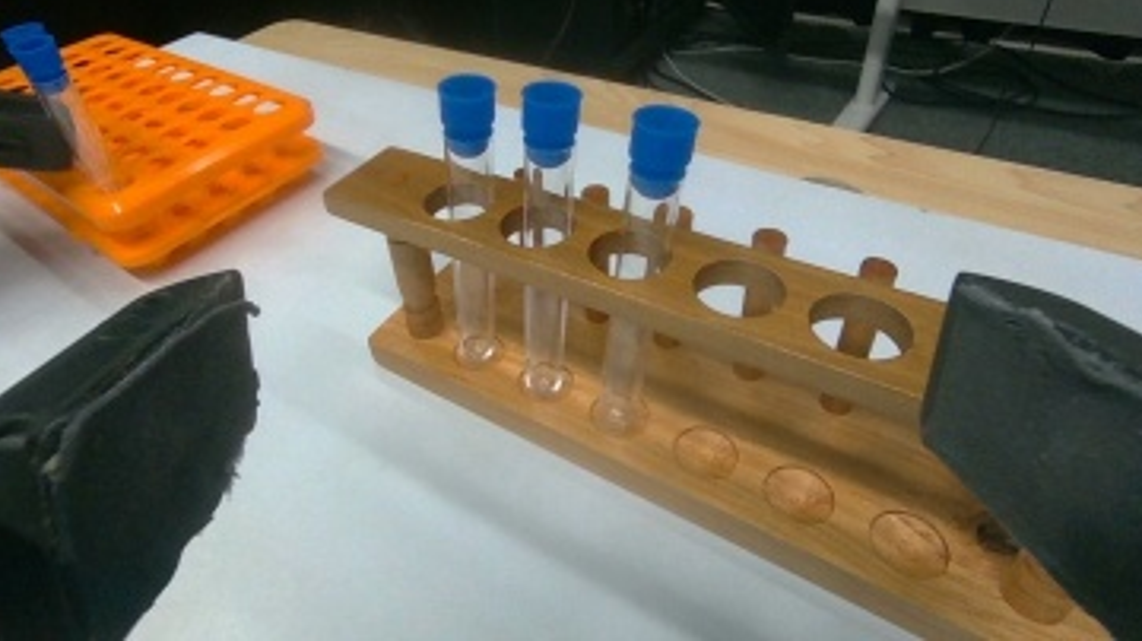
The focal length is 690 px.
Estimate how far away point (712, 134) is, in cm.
44.1
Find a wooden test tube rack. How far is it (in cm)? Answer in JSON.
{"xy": [775, 452], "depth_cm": 21.7}
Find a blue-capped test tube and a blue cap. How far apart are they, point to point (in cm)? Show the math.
Blue-capped test tube: at (664, 131), depth: about 16.1 cm
Blue cap: at (553, 96), depth: about 18.2 cm
Offset in the image plane: about 2.8 cm
Depth offset = 18.2 - 16.1 = 2.1 cm
Distance = sqrt(offset in the image plane^2 + depth offset^2) = sqrt(2.8^2 + 2.1^2) = 3.5 cm
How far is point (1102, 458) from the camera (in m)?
0.063
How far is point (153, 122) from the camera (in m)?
0.380
